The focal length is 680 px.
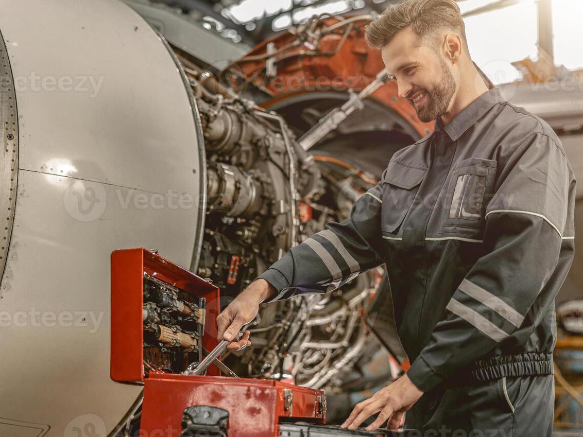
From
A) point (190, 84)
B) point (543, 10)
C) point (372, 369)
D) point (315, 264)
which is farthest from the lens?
point (543, 10)

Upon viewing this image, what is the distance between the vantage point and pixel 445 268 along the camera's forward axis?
202 cm

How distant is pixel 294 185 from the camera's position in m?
4.10

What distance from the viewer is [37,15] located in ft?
8.73

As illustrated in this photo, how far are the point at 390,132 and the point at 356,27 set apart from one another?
0.81 m

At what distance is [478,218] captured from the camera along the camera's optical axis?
6.47 feet

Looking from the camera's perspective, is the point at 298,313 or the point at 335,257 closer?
the point at 335,257

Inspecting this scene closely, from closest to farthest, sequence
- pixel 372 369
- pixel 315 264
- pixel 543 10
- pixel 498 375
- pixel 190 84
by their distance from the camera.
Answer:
pixel 498 375 → pixel 315 264 → pixel 190 84 → pixel 372 369 → pixel 543 10

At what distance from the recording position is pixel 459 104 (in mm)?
2153

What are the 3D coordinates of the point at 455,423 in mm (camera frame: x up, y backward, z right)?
(-583, -1958, 466)

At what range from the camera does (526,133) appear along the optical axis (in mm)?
1972

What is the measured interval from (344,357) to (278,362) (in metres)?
1.16

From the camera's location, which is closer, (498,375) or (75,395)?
(498,375)

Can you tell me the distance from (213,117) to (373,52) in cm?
161

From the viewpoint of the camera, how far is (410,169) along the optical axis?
2292 mm

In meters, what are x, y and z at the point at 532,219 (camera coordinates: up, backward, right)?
(0.00, -1.79, 0.62)

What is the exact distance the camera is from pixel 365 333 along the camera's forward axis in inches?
212

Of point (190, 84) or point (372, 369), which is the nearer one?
point (190, 84)

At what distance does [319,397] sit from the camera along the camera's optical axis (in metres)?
2.39

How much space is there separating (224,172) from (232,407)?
6.46 ft

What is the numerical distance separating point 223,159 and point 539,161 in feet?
7.56

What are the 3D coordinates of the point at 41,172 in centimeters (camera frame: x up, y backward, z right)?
(17, -243, -91)

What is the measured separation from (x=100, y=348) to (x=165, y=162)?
83 centimetres
